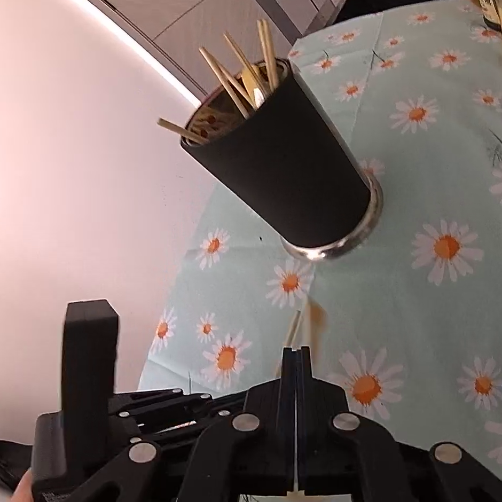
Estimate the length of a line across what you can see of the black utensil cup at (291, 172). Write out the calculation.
Real span ≈ 9.6 cm
Endpoints: (249, 206), (339, 135)
Span in the image = √((339 - 249)² + (206 - 135)²) = 115 px
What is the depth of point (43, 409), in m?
1.084
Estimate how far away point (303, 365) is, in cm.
11.0
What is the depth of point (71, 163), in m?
1.124
